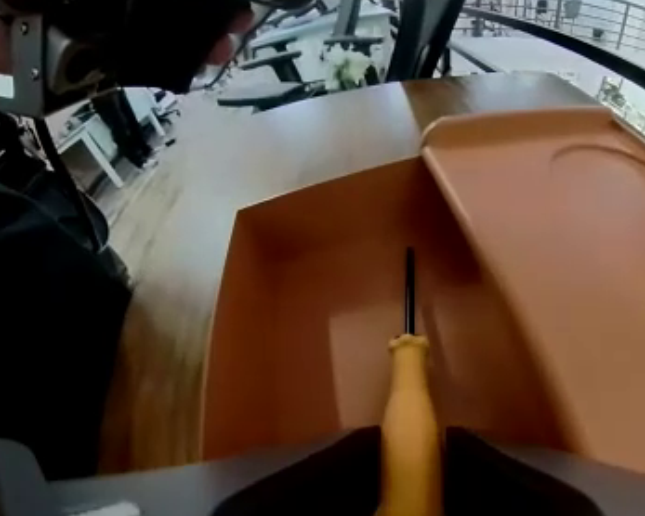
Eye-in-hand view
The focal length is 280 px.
the open orange container at (259, 327) depth from viewpoint = 0.17 metres
lens-to-screwdriver at (413, 457) distance = 0.08 metres
the point at (621, 264) depth (from camera) = 0.07 metres
3D dist the screwdriver at (413, 457) to the open orange container at (259, 327) = 0.12 metres
depth order the point at (183, 409) vs the point at (631, 197) - farther = The point at (183, 409)
the point at (458, 80) range from camera = 0.39 metres
range to the point at (244, 294) = 0.17 metres
